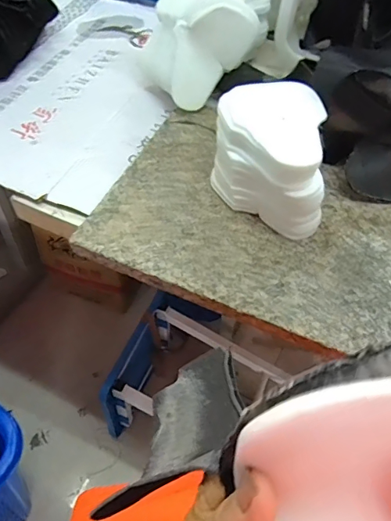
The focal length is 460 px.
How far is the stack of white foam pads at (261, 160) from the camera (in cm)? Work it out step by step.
Edge pixels: (287, 80), (287, 238)
Real size: about 17.9 cm
Size in the image = 238 - 80 = 158 px
Distance from the camera = focal length * real size / size in the image = 460 * 17.9 / 158 = 52.1 cm
